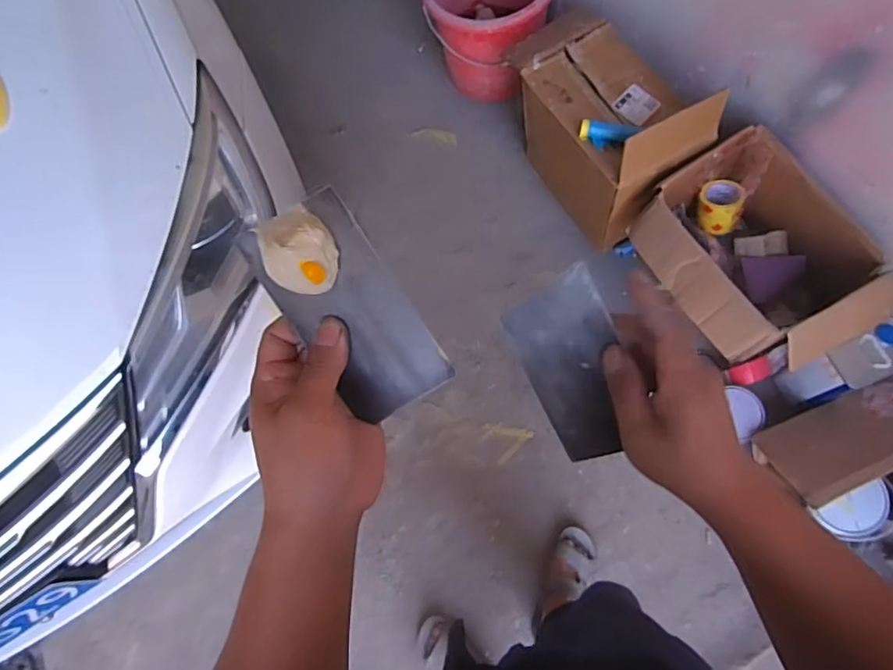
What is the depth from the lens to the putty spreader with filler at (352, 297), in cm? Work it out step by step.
Opposite edges: (280, 213), (408, 404)
True span parallel to the image plane ≈ 13.3 cm
Apparent span = sqrt((408 - 280)^2 + (404 - 213)^2) = 230 px
Focal length ≈ 560 px
Distance from the camera = focal length * true span / apparent span = 560 * 13.3 / 230 = 32.4 cm
